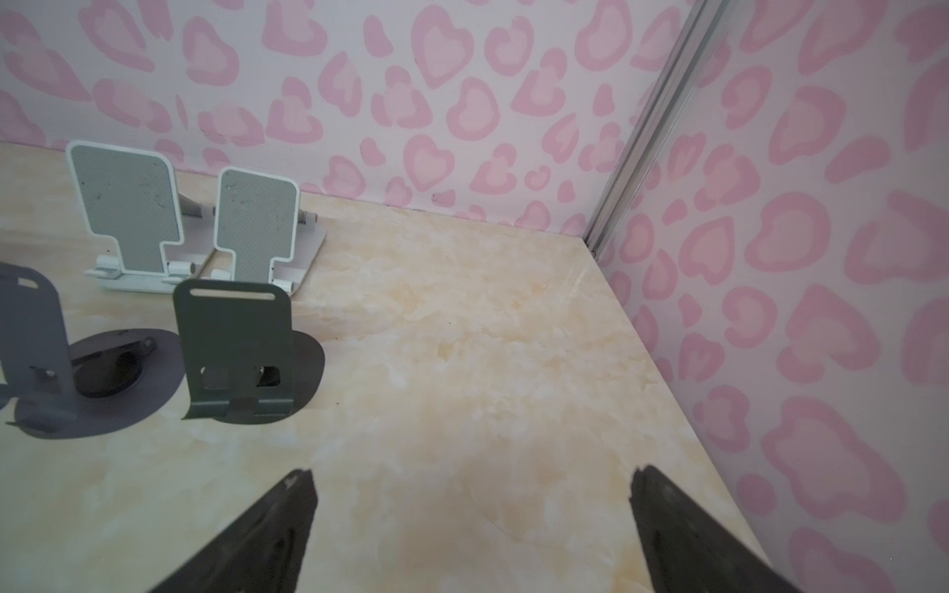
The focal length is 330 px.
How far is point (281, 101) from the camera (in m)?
0.415
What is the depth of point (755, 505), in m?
0.316
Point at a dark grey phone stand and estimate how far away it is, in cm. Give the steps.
Position in the image: (255, 363)
Edge pixels: (183, 351), (323, 351)
Size in the image = 323 - 183 = 140 px
Actual size: about 9.7 cm
Depth = focal length * actual size / size in the image = 330 * 9.7 / 140 = 22.9 cm
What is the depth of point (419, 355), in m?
0.305
